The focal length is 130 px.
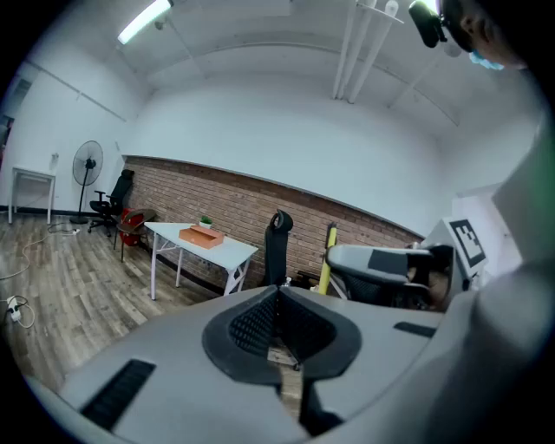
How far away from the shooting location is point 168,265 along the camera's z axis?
4.930 feet

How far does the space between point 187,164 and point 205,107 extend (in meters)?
0.887

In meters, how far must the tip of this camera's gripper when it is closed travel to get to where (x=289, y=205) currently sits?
1.320

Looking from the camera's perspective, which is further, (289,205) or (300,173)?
(289,205)

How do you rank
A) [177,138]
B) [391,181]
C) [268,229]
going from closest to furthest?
[268,229]
[391,181]
[177,138]

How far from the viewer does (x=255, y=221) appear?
142.3 centimetres

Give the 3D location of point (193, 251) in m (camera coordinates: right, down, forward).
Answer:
(-0.493, 0.174, 0.686)

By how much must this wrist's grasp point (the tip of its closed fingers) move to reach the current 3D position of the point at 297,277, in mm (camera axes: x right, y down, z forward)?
(213, 572, 1268)

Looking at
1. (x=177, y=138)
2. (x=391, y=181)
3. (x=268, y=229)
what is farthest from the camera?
(x=177, y=138)

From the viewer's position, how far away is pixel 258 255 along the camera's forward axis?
1.412 meters

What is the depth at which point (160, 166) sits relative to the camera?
1557 mm

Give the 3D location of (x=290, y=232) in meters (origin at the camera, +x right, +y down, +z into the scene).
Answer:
(0.131, 0.121, 1.395)

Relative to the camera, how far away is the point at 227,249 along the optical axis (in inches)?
36.77

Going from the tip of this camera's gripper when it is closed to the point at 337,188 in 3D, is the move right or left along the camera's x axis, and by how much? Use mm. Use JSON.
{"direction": "right", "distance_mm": 605}

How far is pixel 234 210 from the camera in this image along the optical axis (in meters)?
1.443

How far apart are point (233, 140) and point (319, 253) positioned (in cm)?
160.2

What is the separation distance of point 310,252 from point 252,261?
2.122 ft

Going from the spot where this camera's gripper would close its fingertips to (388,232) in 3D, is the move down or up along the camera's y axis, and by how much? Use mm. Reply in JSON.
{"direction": "down", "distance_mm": 85}

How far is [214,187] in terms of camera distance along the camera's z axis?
1470mm

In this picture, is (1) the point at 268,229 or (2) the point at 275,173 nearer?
(1) the point at 268,229

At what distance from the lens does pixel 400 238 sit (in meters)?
1.307

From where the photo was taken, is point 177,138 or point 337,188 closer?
point 337,188

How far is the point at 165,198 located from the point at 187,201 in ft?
1.498

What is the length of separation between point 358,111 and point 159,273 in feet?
10.872

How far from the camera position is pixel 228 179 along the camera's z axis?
4.788 feet

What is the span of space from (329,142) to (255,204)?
1073 mm

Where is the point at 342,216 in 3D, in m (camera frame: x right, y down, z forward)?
(0.711, -0.057, 1.369)
